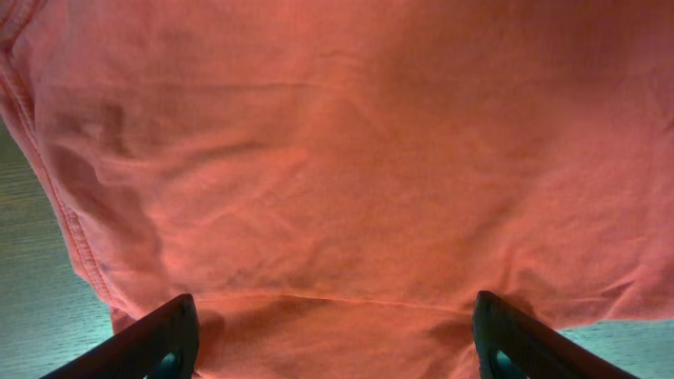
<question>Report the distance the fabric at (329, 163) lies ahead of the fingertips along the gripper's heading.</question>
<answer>97 millimeters</answer>
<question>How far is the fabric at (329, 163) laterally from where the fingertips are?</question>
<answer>left by 4 millimeters</answer>
